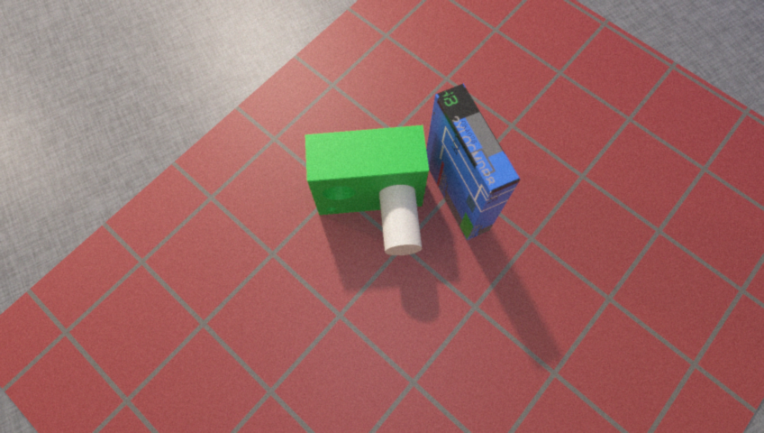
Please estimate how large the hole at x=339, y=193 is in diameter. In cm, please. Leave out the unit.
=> 2
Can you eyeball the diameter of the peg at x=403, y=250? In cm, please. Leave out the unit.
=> 2
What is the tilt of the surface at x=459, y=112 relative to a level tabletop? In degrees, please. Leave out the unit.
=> 0
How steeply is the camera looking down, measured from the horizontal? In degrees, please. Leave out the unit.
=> 70
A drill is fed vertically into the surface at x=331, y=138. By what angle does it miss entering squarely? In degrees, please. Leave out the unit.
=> 0
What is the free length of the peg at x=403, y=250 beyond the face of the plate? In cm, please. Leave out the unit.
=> 4
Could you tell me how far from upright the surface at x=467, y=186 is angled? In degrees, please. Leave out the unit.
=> 0
